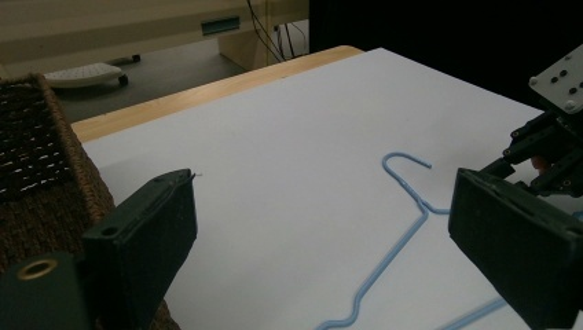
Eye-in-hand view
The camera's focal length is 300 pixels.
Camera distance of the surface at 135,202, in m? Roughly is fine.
0.07 metres or so.
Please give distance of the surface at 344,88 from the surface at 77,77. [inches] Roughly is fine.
61 inches or so.
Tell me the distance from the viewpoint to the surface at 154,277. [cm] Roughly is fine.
Approximately 7 centimetres.
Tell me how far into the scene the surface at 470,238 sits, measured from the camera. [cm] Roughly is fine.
Roughly 9 centimetres.
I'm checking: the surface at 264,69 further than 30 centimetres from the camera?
Yes.
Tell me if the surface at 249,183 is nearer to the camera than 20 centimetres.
No.
